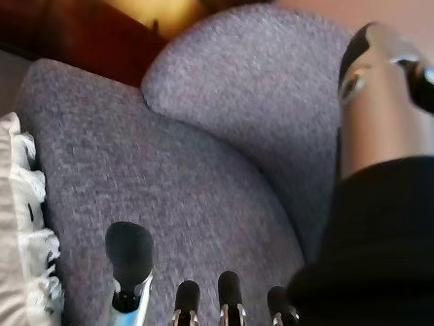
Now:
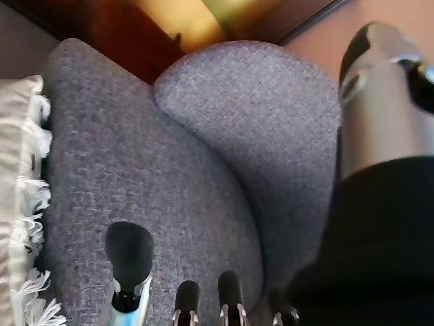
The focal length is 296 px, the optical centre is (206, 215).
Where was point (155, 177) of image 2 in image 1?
[166, 191]
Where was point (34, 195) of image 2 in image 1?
[41, 246]
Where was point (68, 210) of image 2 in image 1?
[81, 256]
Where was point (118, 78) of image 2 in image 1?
[100, 90]
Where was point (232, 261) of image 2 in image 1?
[268, 255]
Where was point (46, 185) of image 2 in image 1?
[51, 233]
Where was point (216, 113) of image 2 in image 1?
[216, 99]
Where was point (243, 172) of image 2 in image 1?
[258, 155]
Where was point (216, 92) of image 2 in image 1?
[211, 76]
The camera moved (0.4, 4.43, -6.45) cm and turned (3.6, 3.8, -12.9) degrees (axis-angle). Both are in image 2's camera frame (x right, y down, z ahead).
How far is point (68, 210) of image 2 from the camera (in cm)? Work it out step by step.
Same point in image 1: (81, 256)
Lens distortion: small
Without the rotation = (81, 256) rotated by (-3.6, -3.8, 12.9) degrees = (48, 244)
Shift in y = 244 - 210 = 34 px
Pixels from centre = 244 - 215 = 29 px
Depth = (focal length * move down - pixels from centre * move ahead) / shift = (296 * 4.43 - 29 * (-6.45)) / 34 = (1311.28 - (-187.05)) / 34 = 1498.33 / 34 = 44.1 cm
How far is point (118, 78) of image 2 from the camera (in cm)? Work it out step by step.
Same point in image 1: (100, 90)
Lens distortion: small
Without the rotation = (100, 90) rotated by (-3.6, -3.8, 12.9) degrees = (109, 86)
Shift in x = 109 - 118 = -9 px, too small to triangulate
Estimated depth ~ 59.3 cm
